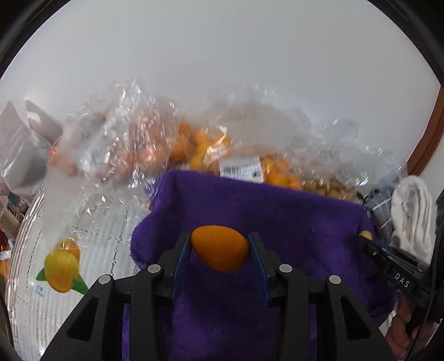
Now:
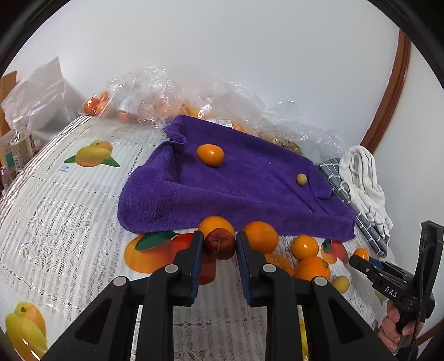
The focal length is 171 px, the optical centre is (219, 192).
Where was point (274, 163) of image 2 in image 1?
[320, 226]
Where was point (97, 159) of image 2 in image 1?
[67, 277]
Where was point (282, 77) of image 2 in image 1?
[333, 76]
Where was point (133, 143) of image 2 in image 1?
[105, 238]
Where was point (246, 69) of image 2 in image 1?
[280, 63]
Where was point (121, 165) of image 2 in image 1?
hidden
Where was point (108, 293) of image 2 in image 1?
on the gripper
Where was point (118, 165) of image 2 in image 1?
hidden
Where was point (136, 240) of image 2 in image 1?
out of view
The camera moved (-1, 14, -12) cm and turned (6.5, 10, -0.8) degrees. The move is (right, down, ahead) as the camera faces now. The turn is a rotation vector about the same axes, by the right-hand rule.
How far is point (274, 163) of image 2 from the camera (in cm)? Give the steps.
In image 1: (320, 226)
Lens distortion: too large to triangulate
Depth ≈ 35.6 cm
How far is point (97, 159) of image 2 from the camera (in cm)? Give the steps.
In image 1: (67, 277)
Lens distortion: too large to triangulate
Depth ≈ 18.4 cm
